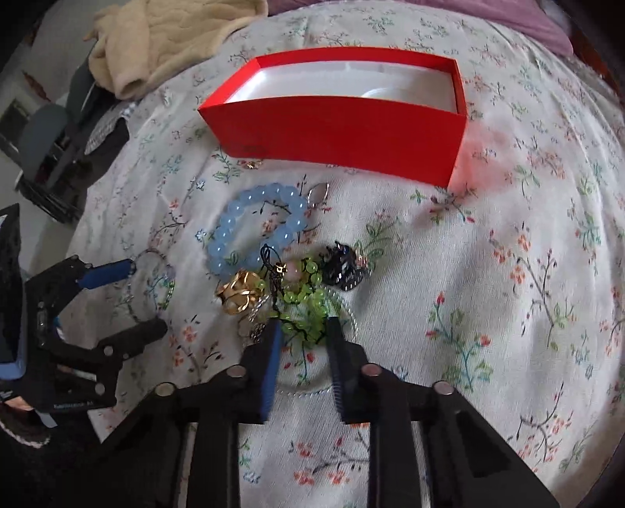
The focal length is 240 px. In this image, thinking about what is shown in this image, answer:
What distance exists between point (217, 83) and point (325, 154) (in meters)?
0.28

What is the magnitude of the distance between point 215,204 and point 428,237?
5.93 inches

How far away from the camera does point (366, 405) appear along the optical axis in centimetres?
6.4

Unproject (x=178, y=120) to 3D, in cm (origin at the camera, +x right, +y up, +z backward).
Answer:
(-18.8, 19.3, -26.7)

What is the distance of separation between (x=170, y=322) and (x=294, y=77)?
216mm

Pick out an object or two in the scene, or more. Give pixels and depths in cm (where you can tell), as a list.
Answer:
- open red box (336, 128): 12.7 cm
- gold ring (238, 297)
- green bead bracelet (303, 303)
- blue bead bracelet (258, 226)

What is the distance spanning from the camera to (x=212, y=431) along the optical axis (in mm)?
48

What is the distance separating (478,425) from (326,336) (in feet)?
0.25

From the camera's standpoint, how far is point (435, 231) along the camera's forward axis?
4.73 inches

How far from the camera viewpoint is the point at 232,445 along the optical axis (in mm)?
45

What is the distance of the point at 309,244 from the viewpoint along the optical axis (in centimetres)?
14.0

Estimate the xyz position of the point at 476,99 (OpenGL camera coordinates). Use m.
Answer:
(0.156, 0.149, -0.153)

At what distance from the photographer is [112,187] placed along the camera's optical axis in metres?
0.28

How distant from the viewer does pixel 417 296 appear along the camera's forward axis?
4.48 inches

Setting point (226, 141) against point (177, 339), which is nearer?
point (177, 339)

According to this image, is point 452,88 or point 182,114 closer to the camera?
point 452,88

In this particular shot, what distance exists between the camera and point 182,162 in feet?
0.68

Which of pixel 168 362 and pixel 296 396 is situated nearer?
pixel 296 396
